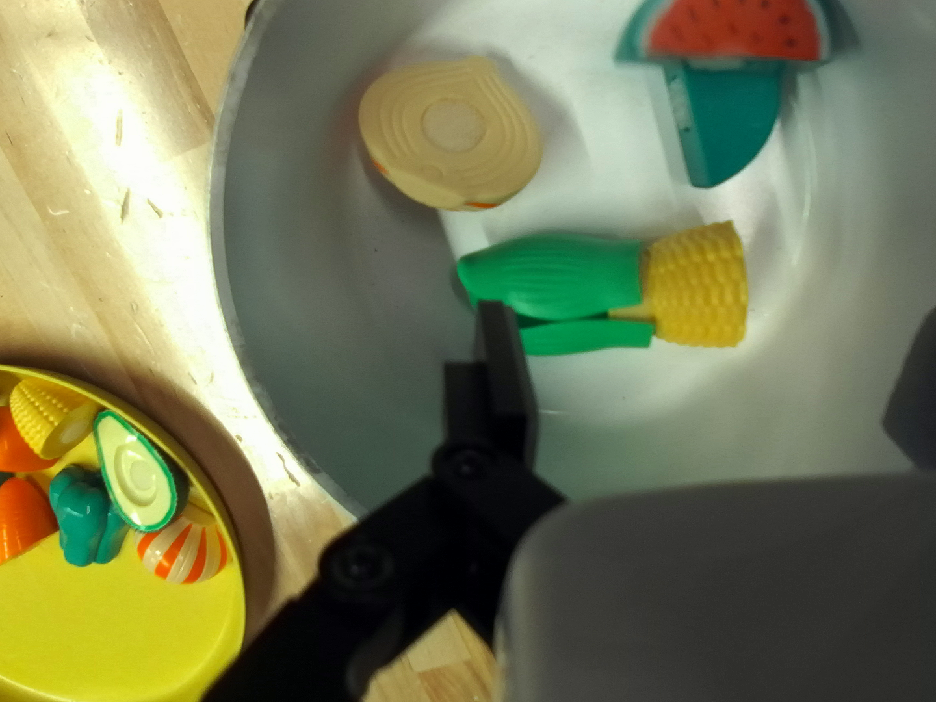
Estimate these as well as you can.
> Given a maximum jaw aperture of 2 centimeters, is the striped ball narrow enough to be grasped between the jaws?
no
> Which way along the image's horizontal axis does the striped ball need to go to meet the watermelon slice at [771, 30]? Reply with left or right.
right
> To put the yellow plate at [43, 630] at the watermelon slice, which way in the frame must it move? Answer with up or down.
up
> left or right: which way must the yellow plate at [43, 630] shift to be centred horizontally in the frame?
right
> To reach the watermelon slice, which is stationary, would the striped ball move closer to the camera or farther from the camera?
closer
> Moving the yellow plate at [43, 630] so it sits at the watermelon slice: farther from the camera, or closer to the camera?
closer
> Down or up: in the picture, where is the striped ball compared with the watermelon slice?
down
